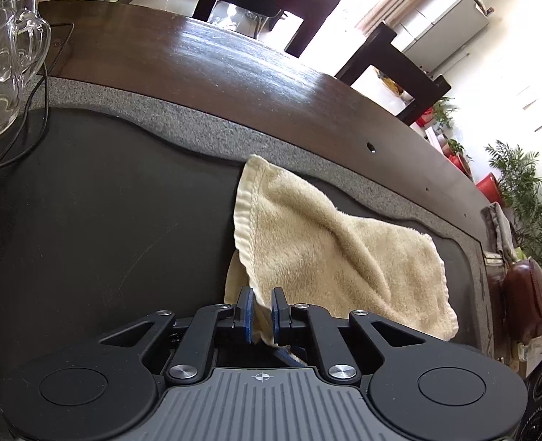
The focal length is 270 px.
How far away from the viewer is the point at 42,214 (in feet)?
0.48

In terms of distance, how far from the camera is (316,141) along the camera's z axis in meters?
0.32

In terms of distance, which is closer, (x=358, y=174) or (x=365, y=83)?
(x=358, y=174)

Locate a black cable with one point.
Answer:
[29, 110]

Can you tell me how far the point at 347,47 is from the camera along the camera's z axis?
7.878ft

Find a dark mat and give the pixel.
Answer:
(101, 215)

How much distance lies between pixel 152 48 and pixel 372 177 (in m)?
0.33

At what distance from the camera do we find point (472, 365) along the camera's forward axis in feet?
0.17

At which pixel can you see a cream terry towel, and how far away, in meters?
(329, 252), 0.223 meters

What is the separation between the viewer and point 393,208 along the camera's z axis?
1.142 feet

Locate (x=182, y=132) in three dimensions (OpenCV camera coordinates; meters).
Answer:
(-0.081, -0.082, 0.233)

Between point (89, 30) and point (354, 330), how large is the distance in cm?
41.3

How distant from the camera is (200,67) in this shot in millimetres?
281

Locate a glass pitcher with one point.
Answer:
(0, 63)

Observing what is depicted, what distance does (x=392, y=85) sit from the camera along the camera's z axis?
2.44 m

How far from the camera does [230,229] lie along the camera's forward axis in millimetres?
219

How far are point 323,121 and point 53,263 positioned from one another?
343mm

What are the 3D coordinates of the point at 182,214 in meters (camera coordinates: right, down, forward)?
(-0.069, -0.005, 0.204)

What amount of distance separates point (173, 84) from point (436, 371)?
1.013 ft

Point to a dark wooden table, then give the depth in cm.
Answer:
[246, 74], 31.4 cm

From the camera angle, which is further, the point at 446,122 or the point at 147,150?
the point at 446,122

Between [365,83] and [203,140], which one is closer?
[203,140]
